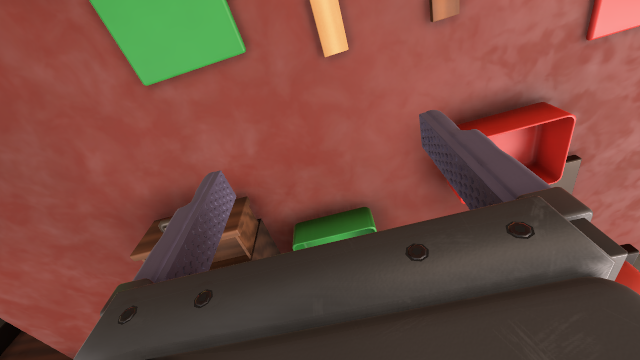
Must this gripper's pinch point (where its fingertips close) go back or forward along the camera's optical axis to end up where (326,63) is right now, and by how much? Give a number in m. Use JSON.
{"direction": "forward", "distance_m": 0.164}

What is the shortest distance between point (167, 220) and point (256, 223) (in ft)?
0.411

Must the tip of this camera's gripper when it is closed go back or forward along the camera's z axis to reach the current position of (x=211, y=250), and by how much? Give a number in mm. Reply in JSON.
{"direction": "back", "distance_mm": 28}

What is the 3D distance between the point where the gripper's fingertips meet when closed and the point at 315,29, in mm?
209

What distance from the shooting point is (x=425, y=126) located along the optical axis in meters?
0.133

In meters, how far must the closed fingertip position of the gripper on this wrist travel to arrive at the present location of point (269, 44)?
0.213

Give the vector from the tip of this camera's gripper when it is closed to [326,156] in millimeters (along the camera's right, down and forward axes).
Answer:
(9, -21, 232)

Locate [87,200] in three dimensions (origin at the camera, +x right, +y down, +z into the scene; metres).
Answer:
(-0.354, 0.031, 0.413)

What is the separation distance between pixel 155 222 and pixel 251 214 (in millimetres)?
152

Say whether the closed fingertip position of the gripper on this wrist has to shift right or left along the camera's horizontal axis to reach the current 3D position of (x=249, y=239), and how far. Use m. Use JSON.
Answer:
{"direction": "left", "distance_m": 0.103}

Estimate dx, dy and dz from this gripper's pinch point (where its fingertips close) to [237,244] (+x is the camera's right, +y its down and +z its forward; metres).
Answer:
(-0.141, 0.123, 0.312)

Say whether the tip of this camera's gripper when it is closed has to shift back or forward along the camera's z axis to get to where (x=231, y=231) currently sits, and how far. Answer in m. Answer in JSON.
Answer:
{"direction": "forward", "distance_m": 0.201}

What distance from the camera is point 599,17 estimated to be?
291 mm

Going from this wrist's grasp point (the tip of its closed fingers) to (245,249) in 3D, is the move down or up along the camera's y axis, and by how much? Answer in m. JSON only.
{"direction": "down", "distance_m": 0.109}

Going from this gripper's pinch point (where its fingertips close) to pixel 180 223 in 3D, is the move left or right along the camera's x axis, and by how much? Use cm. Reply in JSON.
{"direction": "left", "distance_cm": 6.1}

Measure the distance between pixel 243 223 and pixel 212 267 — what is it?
0.162 m

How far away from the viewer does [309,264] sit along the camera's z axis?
0.064 m

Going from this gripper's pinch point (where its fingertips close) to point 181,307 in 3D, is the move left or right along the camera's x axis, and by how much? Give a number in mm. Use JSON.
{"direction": "left", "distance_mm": 33}

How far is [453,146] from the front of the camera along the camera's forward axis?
107 millimetres

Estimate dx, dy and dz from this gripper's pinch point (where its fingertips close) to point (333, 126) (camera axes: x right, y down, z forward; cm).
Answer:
(1.8, -5.9, 20.7)
